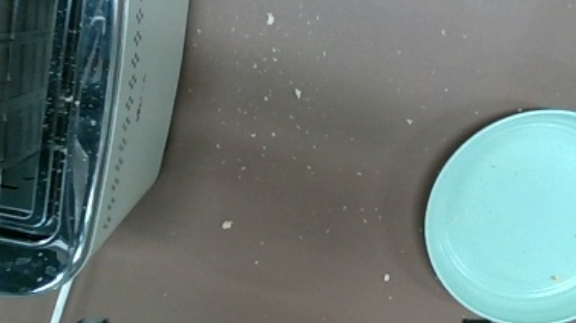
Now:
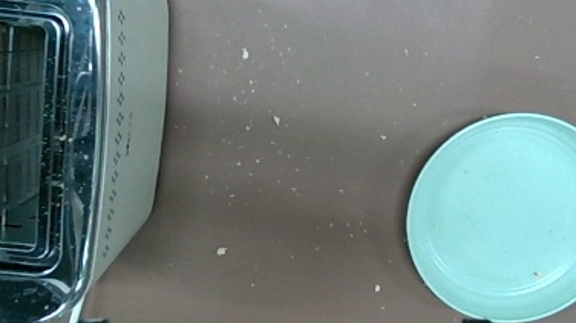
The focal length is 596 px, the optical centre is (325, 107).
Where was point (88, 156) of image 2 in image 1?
[95, 122]
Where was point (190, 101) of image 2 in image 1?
[207, 65]
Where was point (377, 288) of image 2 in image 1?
[386, 277]
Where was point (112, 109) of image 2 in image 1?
[125, 71]
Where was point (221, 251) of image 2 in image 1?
[227, 225]
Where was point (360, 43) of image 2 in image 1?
[395, 19]
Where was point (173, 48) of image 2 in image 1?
[194, 6]
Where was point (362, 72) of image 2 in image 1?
[393, 50]
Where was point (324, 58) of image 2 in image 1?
[354, 32]
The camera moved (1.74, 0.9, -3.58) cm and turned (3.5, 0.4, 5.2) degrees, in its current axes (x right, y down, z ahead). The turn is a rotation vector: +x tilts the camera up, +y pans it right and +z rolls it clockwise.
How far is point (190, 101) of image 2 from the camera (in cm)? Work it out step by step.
Match in image 1: (207, 65)
Lens distortion: small
Corrected for the turn = (207, 65) rotated by (-3.5, -0.4, -5.2) degrees = (201, 112)
Disparity in x = 201 − 190 = 11 px
Pixels from centre = 201 − 325 = -124 px
Depth = (focal length × move right − pixels from centre × move ahead) ÷ disparity = (596 × 1.74 − (-124) × (-3.58)) ÷ 11 = (1037.04 − 443.92) ÷ 11 = 593.12 ÷ 11 = 53.9 cm
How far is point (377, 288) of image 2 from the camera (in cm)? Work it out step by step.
Match in image 1: (386, 277)
Lens distortion: small
Corrected for the turn = (386, 277) rotated by (-3.5, -0.4, -5.2) degrees = (400, 311)
Disparity in x = 400 − 377 = 23 px
Pixels from centre = 400 − 325 = 75 px
Depth = (focal length × move right − pixels from centre × move ahead) ÷ disparity = (596 × 1.74 − 75 × (-3.58)) ÷ 23 = (1037.04 − (-268.5)) ÷ 23 = 1305.54 ÷ 23 = 56.8 cm
